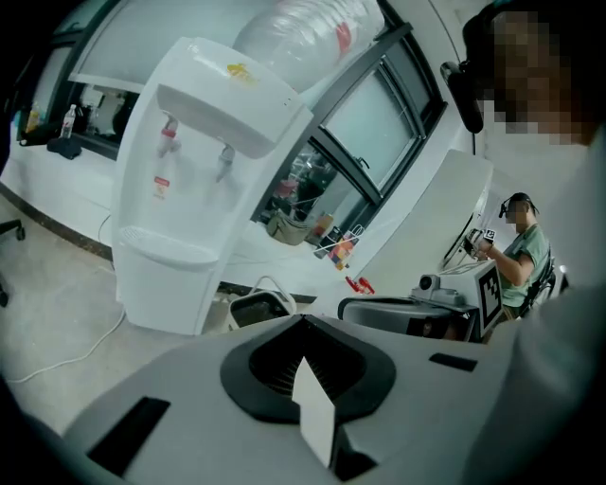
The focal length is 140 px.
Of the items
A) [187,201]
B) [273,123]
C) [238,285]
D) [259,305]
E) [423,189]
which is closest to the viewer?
[273,123]

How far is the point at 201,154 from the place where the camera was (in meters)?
0.211

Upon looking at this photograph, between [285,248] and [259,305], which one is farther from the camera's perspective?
[285,248]

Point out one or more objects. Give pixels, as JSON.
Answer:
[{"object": "water bottle", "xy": [303, 33]}, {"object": "white water dispenser", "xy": [189, 189]}]

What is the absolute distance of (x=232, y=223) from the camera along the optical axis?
0.291 m

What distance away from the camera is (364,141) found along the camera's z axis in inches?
34.50

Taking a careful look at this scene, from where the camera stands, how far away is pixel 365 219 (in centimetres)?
125.7

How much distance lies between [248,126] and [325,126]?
29.23 inches

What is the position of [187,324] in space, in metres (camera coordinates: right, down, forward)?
(-0.420, 0.297, 0.396)

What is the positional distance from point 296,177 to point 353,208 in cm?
68.7

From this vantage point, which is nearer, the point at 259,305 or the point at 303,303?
the point at 259,305

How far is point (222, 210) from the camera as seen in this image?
0.933ft

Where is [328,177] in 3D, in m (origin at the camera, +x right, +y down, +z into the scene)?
(0.209, -0.527, 1.074)

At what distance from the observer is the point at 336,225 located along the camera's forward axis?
143.2 cm

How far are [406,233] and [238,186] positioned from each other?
1165 mm

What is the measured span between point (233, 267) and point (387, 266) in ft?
3.493

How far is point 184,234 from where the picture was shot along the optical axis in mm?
272

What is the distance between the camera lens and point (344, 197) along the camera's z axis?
1261mm
